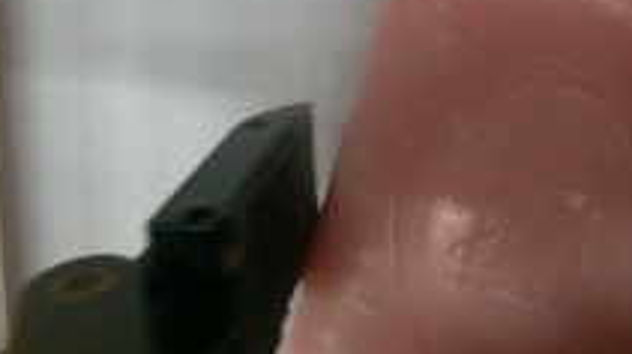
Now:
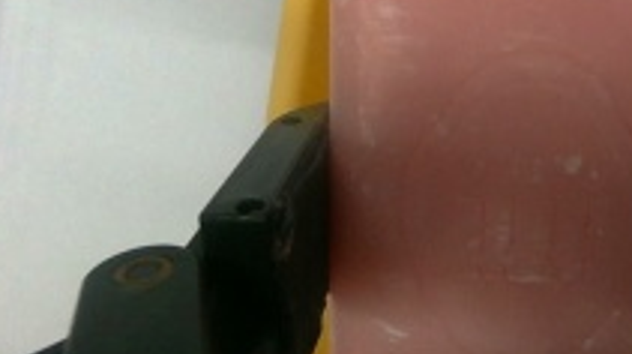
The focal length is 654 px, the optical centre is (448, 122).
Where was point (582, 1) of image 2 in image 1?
moved
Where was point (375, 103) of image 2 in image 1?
moved
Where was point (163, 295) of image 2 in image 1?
on the gripper
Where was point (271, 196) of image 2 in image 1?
on the gripper
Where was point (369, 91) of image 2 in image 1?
moved
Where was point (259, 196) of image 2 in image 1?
on the gripper
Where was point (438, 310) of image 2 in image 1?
moved
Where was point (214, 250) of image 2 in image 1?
on the gripper
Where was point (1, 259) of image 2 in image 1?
out of view
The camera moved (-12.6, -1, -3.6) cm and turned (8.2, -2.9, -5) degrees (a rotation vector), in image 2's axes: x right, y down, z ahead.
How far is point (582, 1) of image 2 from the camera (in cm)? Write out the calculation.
Match in image 1: it moved, so can't triangulate
Depth by eye ≈ 7.0 cm
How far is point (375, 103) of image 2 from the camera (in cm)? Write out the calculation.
Match in image 1: it moved, so can't triangulate
Depth by eye ≈ 7.3 cm
